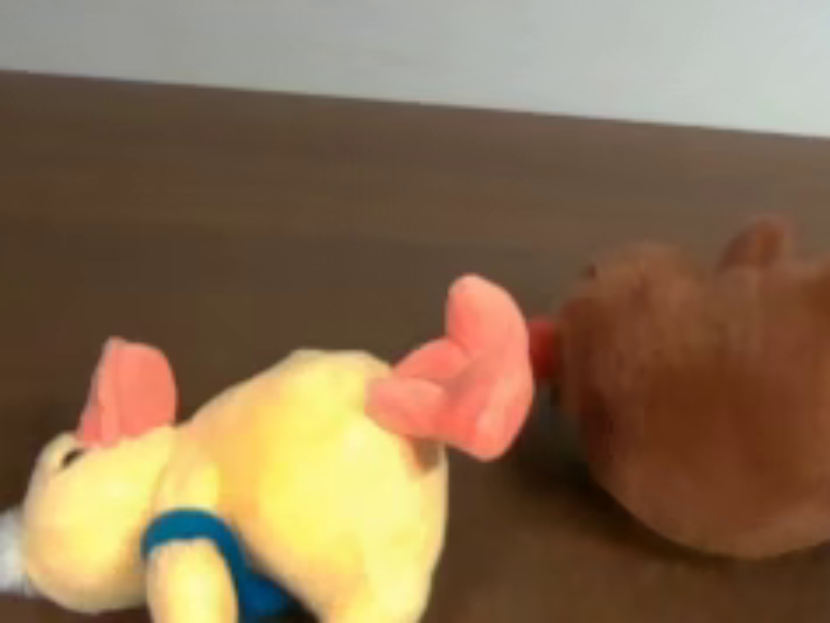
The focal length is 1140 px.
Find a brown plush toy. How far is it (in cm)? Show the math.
Location: (716, 365)
Opposite edges: (708, 266), (767, 554)
Apparent span = sqrt((767 - 708)^2 + (554 - 266)^2) = 294 px
Physical span ≈ 8.7 cm
Depth = focal length * physical span / apparent span = 1140 * 8.7 / 294 = 33.7 cm
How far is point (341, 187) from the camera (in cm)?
53.8
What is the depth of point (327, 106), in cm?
61.7
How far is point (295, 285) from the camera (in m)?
0.462
